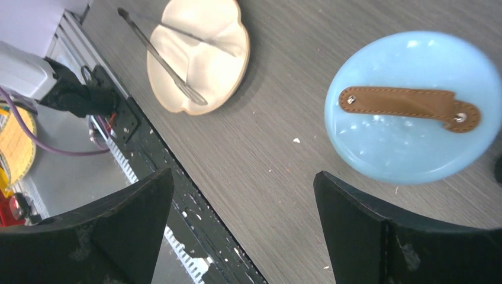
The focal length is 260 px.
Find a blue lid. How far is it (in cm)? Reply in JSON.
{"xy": [399, 149], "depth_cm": 17.3}
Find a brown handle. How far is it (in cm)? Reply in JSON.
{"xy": [412, 103], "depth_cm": 15.5}
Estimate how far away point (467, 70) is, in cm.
15.4
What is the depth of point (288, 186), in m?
0.386
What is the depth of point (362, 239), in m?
0.088
